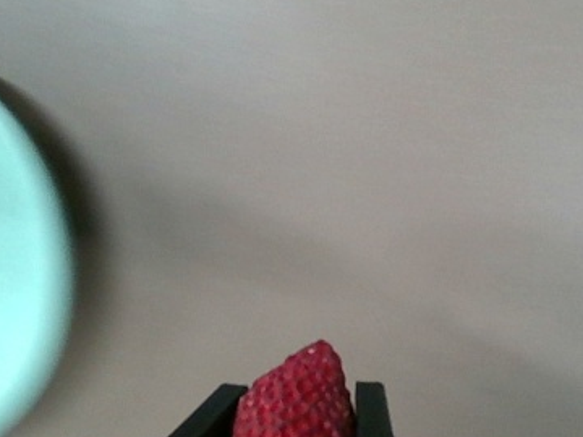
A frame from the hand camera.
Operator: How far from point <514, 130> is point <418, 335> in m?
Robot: Around 0.096 m
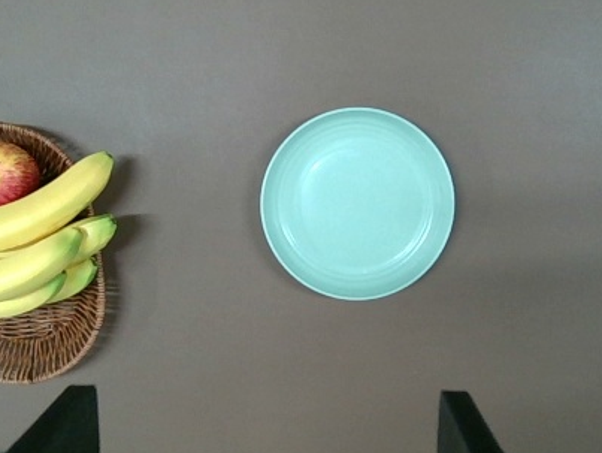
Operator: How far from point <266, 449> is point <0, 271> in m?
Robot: Around 0.341 m
